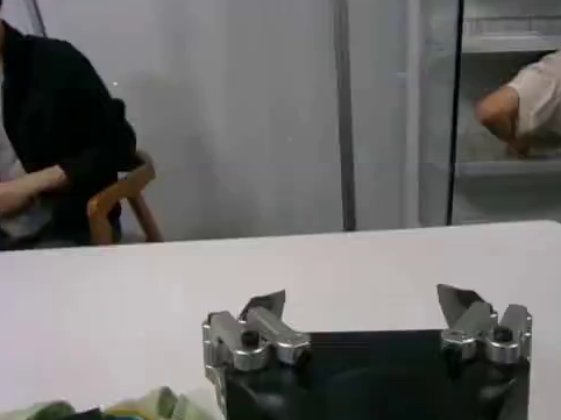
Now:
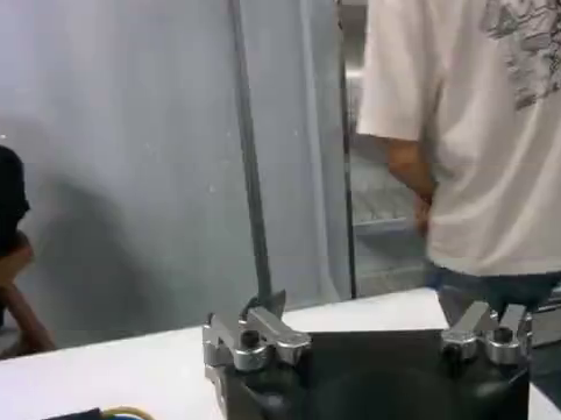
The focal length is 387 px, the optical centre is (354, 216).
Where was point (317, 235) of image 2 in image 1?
[405, 178]
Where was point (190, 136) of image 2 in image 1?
[288, 70]
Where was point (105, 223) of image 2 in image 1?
[208, 153]
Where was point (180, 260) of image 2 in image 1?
[273, 192]
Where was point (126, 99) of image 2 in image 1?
[231, 30]
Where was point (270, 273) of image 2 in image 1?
[356, 213]
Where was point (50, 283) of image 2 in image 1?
[162, 204]
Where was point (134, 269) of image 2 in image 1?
[232, 198]
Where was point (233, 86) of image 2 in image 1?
[332, 18]
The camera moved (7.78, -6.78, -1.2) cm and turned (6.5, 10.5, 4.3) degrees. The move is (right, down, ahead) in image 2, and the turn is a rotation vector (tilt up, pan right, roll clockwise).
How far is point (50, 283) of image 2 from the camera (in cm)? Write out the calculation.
Match in image 1: (162, 204)
Lens distortion: small
Corrected for the turn = (162, 204) rotated by (-6.5, -10.5, -4.3) degrees = (64, 268)
Parallax in y = 268 - 283 = -15 px
Pixels from centre = 268 - 216 = 52 px
Depth = (focal length * move down - pixels from centre * move ahead) / parallax = (387 * (-6.78) - 52 * (-1.2)) / (-15) = (-2623.86 - (-62.4)) / (-15) = -2561.46 / (-15) = 170.8 cm
